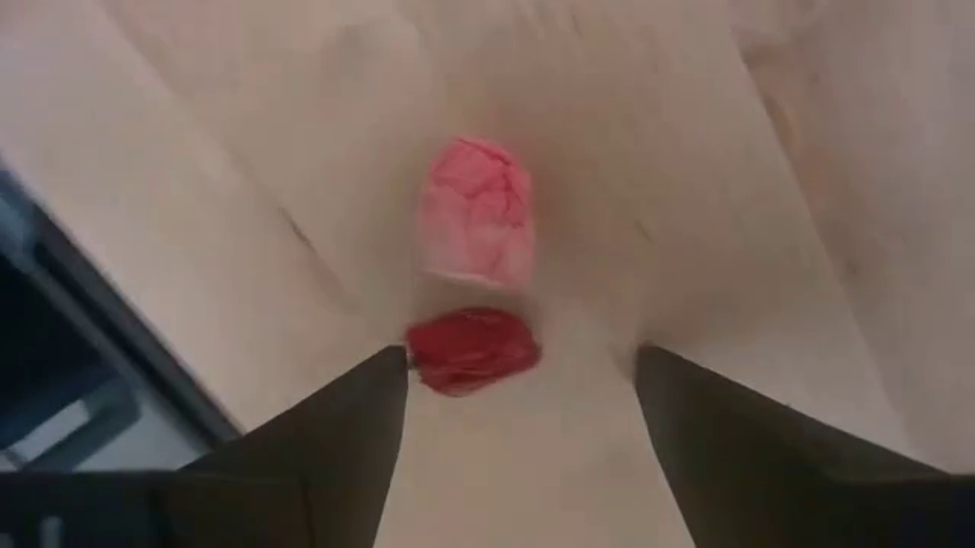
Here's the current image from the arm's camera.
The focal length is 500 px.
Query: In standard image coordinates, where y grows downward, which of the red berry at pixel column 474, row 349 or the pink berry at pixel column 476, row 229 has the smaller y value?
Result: the pink berry
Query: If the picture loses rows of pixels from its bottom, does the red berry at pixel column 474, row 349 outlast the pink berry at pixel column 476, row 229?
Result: no
